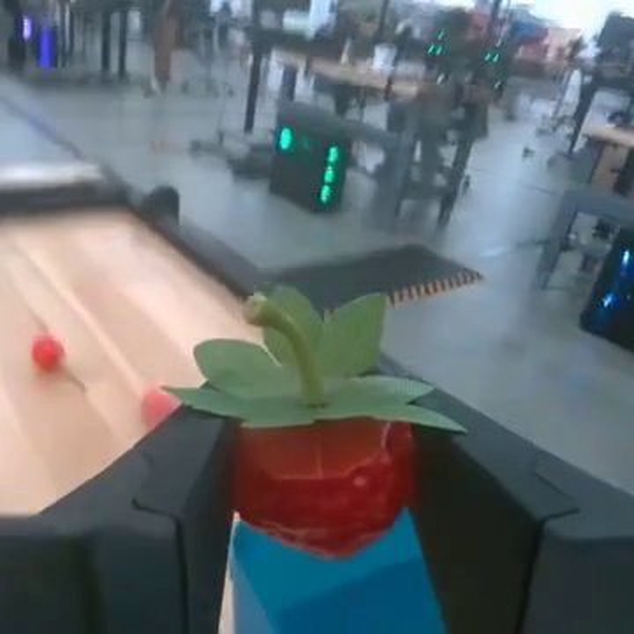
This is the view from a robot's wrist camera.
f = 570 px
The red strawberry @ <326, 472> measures 3cm across.
